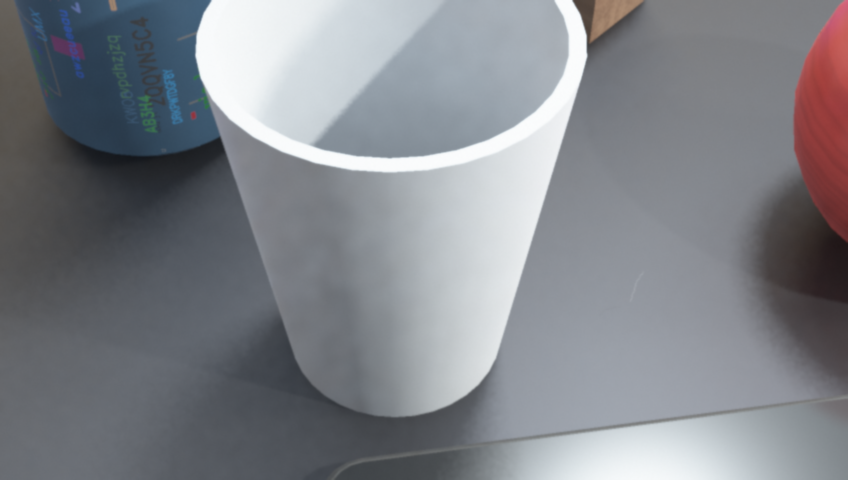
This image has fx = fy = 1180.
Q: Quick one: point x=508, y=234 or point x=649, y=136, which is farther out from the camera?
A: The more distant is point x=649, y=136.
Q: What's the distance to the cup located at x=398, y=232 from the camera position? No need to be exact.
A: 0.21 m from the camera.
Q: Who is nearer to the camera, point x=178, y=18 or point x=572, y=37?
A: Point x=572, y=37 is closest.
Q: Is point x=487, y=26 nearer to the camera than point x=673, y=164, or the other way round?
A: Point x=487, y=26, I think.
Q: dist point x=649, y=136 to the cup located at x=398, y=232? No need to be exact.
A: Looks like 0.14 m.
Q: I need to know: is point x=423, y=460 over 0.6 m from the camera? Reply YES or NO.
A: NO
